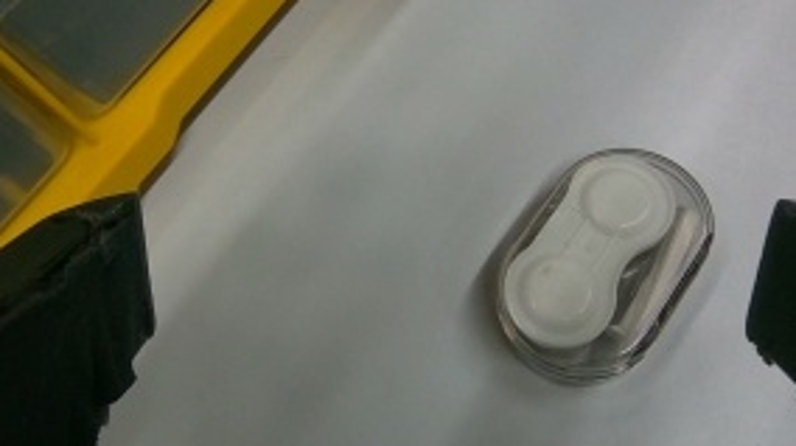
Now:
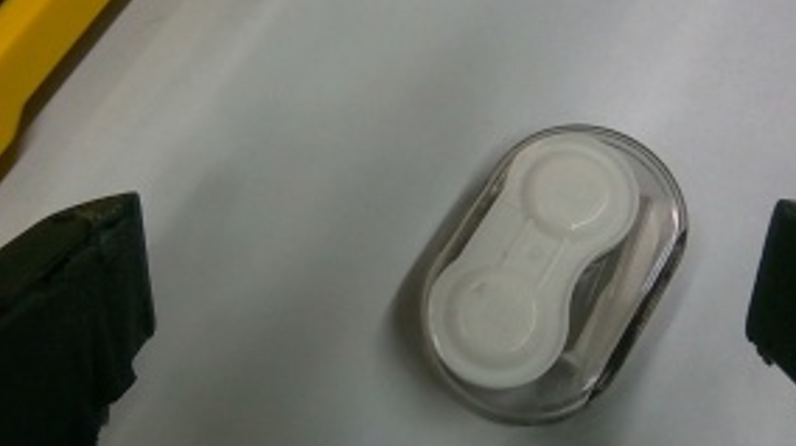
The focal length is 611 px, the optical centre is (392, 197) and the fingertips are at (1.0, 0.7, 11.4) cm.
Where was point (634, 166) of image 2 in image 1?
[672, 183]
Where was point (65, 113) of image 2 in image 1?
[209, 129]
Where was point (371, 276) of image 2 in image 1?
[455, 261]
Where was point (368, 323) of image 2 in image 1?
[452, 299]
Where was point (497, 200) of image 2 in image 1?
[561, 204]
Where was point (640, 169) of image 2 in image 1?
[677, 185]
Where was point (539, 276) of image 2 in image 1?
[593, 263]
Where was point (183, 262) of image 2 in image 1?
[300, 245]
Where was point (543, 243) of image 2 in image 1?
[597, 238]
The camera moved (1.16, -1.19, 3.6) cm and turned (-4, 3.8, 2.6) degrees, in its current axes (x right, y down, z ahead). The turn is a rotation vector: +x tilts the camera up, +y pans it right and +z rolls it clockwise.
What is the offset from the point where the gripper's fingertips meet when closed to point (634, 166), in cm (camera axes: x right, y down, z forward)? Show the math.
In image 1: (672, 183)
Lens distortion: small
Corrected for the turn = (672, 183) rotated by (4, -3.8, -2.6) degrees = (624, 130)
Parallax in y = 130 - 166 = -36 px
Pixels from centre = 130 - 197 = -67 px
Depth = (focal length · move down - pixels from centre · move ahead) / parallax = (611 · (-1.19) - (-67) · 3.6) / (-36) = (-727.09 - (-241.2)) / (-36) = -485.89 / (-36) = 13.5 cm
Right of the camera = (x - centre x) · depth / focal length = (634 - 392) · 13.5 / 611 = 5.3 cm
Down from the camera = (y - centre y) · depth / focal length = (166 - 197) · 13.5 / 611 = -0.7 cm
From the fingertips = (right, down, depth) - fingertips = (5.3, -0.7, 13.5) - (1.0, 0.7, 11.4) = (4.3, -1.4, 2.1) cm
Between the fingers? no
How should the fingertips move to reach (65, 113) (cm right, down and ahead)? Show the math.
In image 1: (209, 129)
Lens distortion: small
Corrected for the turn = (209, 129) rotated by (4, -3.8, -2.6) degrees = (158, 93)
Parallax in x = 158 - 65 = 93 px
Pixels from centre = 158 - 392 = -234 px
Depth = (focal length · move right - pixels from centre · move ahead) / parallax = (611 · 1.16 - (-234) · 3.6) / 93 = (708.76 - (-842.4)) / 93 = 1551.16 / 93 = 16.7 cm
Right of the camera = (x - centre x) · depth / focal length = (65 - 392) · 16.7 / 611 = -8.9 cm
Down from the camera = (y - centre y) · depth / focal length = (113 - 197) · 16.7 / 611 = -2.3 cm
From the fingertips = (right, down, depth) - fingertips = (-8.9, -2.3, 16.7) - (1.0, 0.7, 11.4) = (-9.9, -3.0, 5.3) cm
Between the fingers? no
